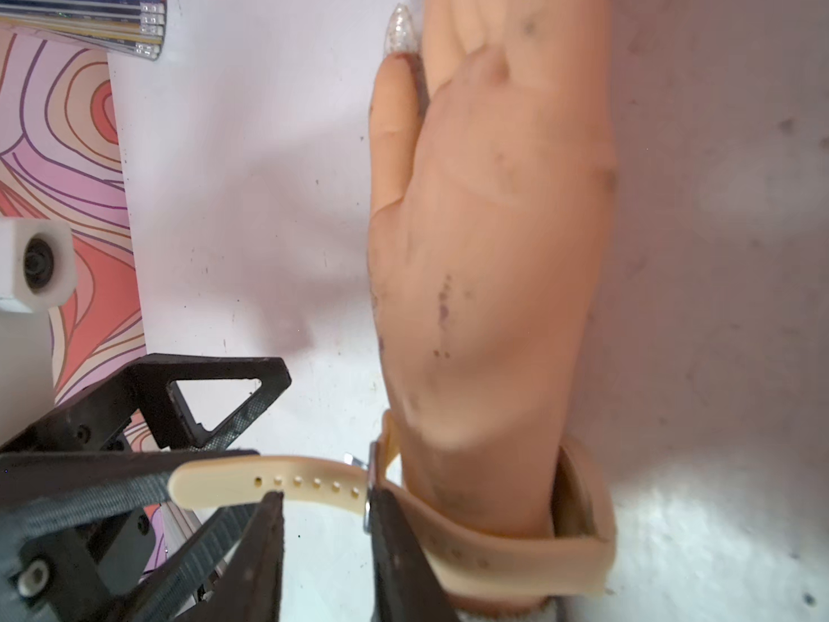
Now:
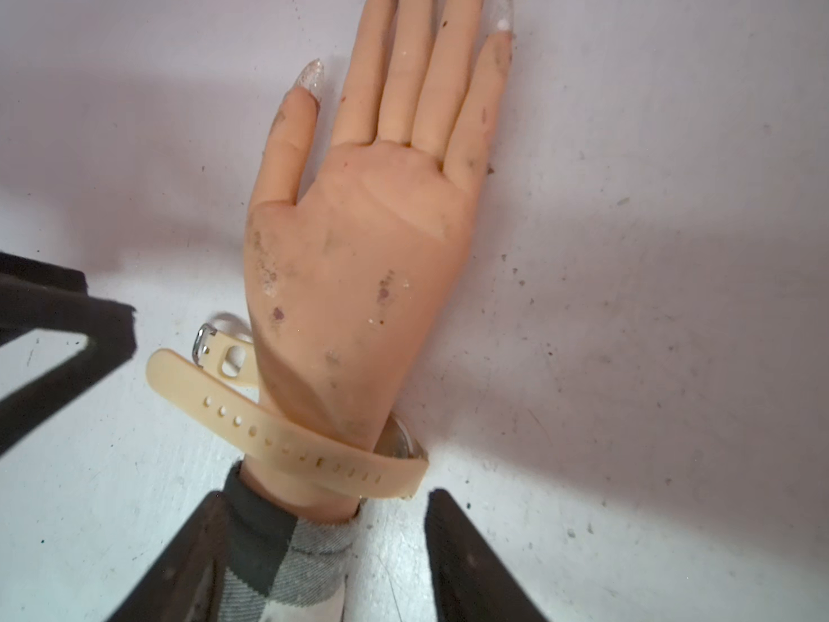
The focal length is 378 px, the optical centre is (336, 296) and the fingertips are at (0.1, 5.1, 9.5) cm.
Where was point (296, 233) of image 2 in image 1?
[390, 243]
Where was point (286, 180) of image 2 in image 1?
[391, 177]
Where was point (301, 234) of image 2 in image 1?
[393, 242]
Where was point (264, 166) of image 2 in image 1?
[373, 172]
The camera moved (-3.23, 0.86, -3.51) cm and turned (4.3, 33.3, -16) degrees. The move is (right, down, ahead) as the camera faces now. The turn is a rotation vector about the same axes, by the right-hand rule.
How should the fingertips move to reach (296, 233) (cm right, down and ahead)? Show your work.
Match in image 1: (390, 243)
Lens distortion: small
With the camera's turn undone = (390, 243) rotated by (-4.3, -33.3, 16) degrees = (172, 254)
Parallax in x = 172 - 296 = -124 px
Pixels from centre = 172 - 336 = -164 px
Depth = (focal length × move right - pixels from centre × move ahead) / parallax = (378 × (-3.23) - (-164) × (-3.51)) / (-124) = (-1220.94 - 575.64) / (-124) = -1796.58 / (-124) = 14.5 cm
Right of the camera ≈ -1.5 cm
Down from the camera ≈ -2.2 cm
Offset = (right, down, depth) - fingertips = (-1.5, -2.2, 14.5) - (0.1, 5.1, 9.5) = (-1.6, -7.3, 5.0) cm
Between the fingers? no
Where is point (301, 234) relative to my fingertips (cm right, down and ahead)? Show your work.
Match in image 1: (393, 242)
Lens distortion: small
With the camera's turn undone = (393, 242) rotated by (-4.3, -33.3, 16) degrees = (176, 254)
Parallax in x = 176 - 301 = -125 px
Pixels from centre = 176 - 336 = -160 px
Depth = (focal length × move right - pixels from centre × move ahead) / parallax = (378 × (-3.23) - (-160) × (-3.51)) / (-125) = (-1220.94 - 561.6) / (-125) = -1782.54 / (-125) = 14.3 cm
Right of the camera = (x - centre x) × depth / focal length = (301 - 336) × 14.3 / 378 = -1.3 cm
Down from the camera = (y - centre y) × depth / focal length = (234 - 296) × 14.3 / 378 = -2.3 cm
Offset = (right, down, depth) - fingertips = (-1.3, -2.3, 14.3) - (0.1, 5.1, 9.5) = (-1.4, -7.4, 4.8) cm
Between the fingers? no
